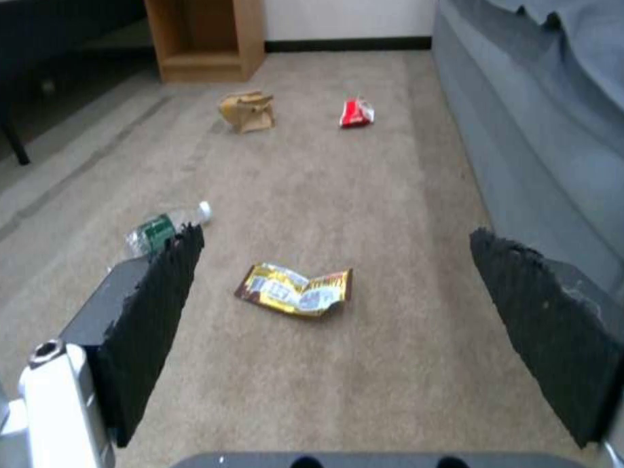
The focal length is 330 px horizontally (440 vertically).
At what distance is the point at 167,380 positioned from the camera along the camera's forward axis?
19.05 inches

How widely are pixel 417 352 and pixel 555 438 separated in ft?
0.582

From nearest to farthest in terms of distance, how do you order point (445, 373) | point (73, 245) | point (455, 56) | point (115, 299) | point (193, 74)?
point (115, 299) → point (445, 373) → point (73, 245) → point (455, 56) → point (193, 74)

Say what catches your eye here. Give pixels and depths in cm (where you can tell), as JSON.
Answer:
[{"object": "crumpled paper bag", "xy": [248, 111], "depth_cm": 106.4}, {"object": "red-white packet", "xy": [356, 113], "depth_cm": 108.9}, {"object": "brown-yellow wrapper", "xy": [295, 291], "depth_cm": 57.2}, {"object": "clear bottle", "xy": [161, 227]}]

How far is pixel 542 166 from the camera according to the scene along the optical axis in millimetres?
446

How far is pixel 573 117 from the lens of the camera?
1.203 ft

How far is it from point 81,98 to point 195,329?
4.333 feet

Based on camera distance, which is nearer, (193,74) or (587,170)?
(587,170)

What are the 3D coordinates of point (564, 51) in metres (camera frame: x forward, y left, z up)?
(0.399, -0.306, 0.166)

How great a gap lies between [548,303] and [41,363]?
11.9 centimetres

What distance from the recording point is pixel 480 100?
746mm

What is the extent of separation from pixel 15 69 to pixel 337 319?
1103mm

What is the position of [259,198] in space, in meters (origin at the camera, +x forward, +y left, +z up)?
(0.811, 0.128, 0.066)

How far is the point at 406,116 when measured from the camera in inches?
43.53

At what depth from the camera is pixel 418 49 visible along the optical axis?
5.451 ft

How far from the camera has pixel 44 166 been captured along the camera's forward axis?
997 millimetres

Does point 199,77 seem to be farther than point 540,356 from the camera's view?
Yes

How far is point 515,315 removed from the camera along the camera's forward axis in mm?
101
